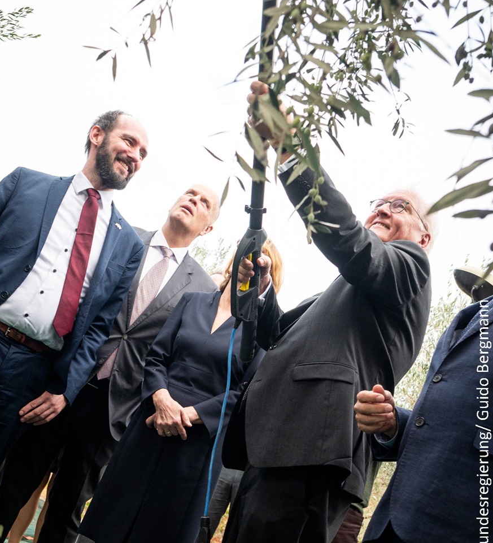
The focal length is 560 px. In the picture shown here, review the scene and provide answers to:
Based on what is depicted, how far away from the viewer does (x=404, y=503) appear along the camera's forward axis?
5.34 feet

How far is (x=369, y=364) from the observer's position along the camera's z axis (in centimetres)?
206

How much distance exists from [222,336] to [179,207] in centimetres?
127

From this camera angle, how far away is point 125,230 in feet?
11.2

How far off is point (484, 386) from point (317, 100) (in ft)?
3.77

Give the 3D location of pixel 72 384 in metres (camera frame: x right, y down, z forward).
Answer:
(-0.92, 0.59, 2.93)

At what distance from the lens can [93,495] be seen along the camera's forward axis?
302 cm

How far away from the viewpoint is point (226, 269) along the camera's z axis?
12.3 feet

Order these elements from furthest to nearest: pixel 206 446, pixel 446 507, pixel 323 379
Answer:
pixel 206 446 > pixel 323 379 > pixel 446 507

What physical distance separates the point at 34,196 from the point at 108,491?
161cm

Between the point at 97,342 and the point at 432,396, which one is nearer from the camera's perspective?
the point at 432,396

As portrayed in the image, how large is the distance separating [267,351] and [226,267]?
1.63 m

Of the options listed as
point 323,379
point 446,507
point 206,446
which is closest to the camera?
point 446,507

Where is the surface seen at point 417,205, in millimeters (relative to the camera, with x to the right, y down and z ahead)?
(777, -298, 2545)

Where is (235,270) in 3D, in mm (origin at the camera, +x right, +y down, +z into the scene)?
(-40, -4, 2101)

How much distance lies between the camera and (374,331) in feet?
6.74

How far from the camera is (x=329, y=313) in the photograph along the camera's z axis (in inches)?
82.2

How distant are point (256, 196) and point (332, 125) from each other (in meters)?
0.69

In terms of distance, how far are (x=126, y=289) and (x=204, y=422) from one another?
1.00m

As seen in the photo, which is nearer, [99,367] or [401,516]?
[401,516]

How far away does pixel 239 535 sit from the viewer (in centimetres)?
186

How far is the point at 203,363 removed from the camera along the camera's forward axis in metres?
2.99

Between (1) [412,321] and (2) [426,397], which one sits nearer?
(2) [426,397]
